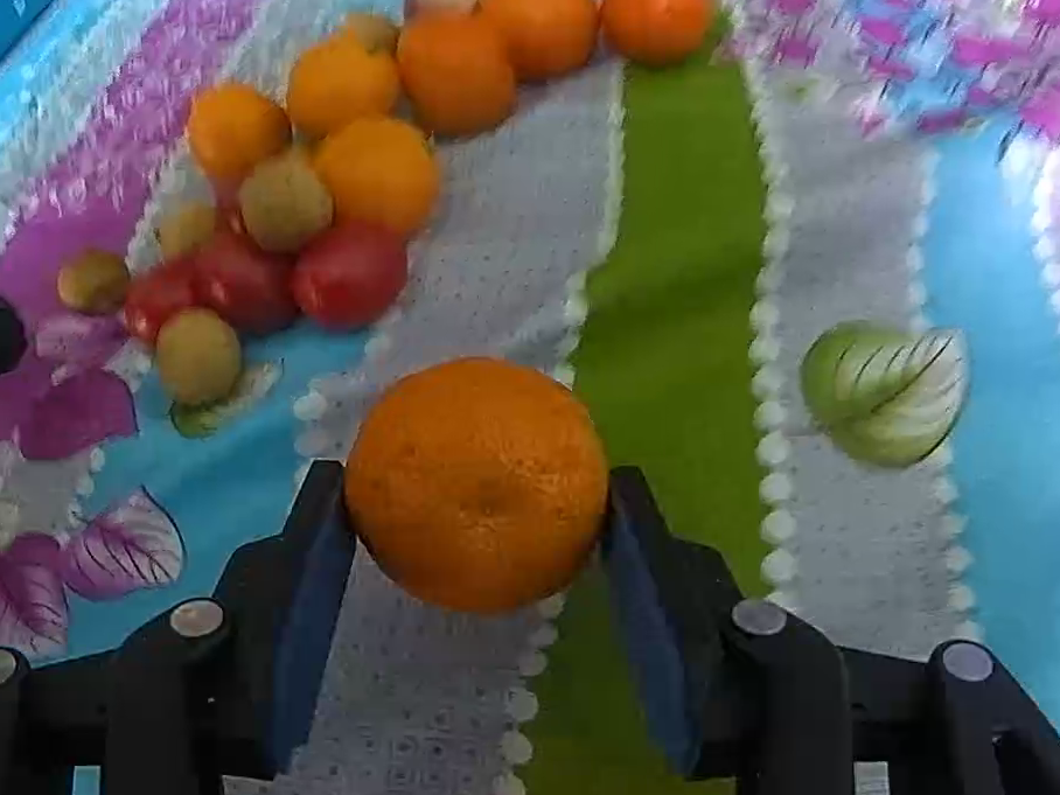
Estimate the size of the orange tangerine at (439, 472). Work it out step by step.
Real span: about 4.1 cm
Endpoints: (352, 443), (601, 526)
Span in pixels = sqrt((601 - 352)^2 + (526 - 443)^2) = 262 px
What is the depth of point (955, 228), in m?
0.160
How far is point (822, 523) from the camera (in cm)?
13.3
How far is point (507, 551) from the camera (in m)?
0.100
